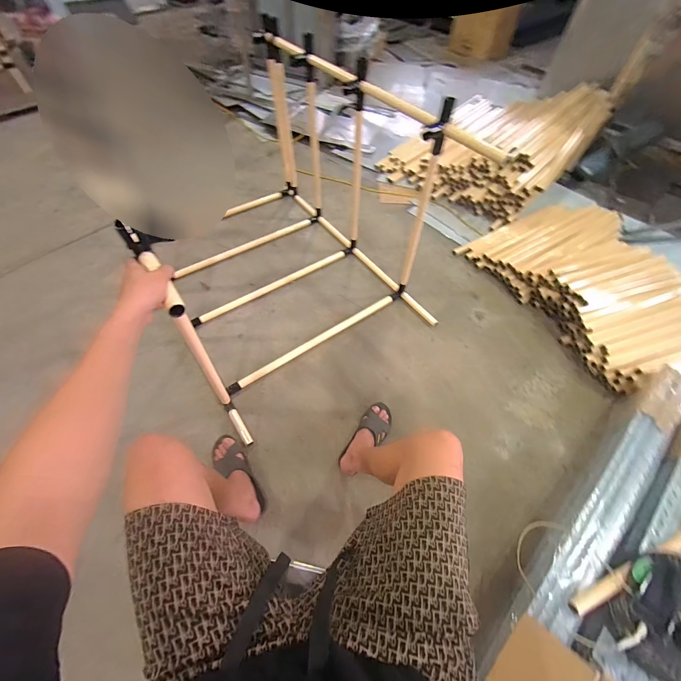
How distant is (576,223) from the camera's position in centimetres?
155.9

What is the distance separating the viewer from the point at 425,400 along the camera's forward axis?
1124mm

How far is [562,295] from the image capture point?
4.035 ft

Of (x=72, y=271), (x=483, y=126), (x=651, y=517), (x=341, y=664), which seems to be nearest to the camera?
(x=341, y=664)

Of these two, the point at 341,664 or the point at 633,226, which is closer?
the point at 341,664

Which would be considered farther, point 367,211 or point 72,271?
point 367,211

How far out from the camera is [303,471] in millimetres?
965

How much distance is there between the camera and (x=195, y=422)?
1.054m

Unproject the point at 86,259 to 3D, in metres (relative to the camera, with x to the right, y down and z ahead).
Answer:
(-1.215, -0.387, 1.516)

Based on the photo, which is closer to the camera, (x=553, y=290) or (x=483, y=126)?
(x=553, y=290)

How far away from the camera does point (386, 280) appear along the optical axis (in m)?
1.378

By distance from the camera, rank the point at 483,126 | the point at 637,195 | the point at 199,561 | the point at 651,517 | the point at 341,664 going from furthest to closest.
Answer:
the point at 483,126 → the point at 637,195 → the point at 651,517 → the point at 199,561 → the point at 341,664

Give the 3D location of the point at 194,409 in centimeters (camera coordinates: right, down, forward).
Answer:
(-49.2, 23.4, 106.5)

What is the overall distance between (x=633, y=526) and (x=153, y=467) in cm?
115.3

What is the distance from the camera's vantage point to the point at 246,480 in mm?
877

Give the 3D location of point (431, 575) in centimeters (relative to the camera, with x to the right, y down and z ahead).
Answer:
(12.7, 33.0, 44.1)

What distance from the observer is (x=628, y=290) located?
132.8cm

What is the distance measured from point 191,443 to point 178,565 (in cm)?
64.0

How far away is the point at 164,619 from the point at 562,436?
1.210m

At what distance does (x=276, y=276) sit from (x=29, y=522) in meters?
1.319

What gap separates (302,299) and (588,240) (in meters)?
1.374

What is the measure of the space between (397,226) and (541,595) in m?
1.695

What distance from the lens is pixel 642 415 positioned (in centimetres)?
94.6
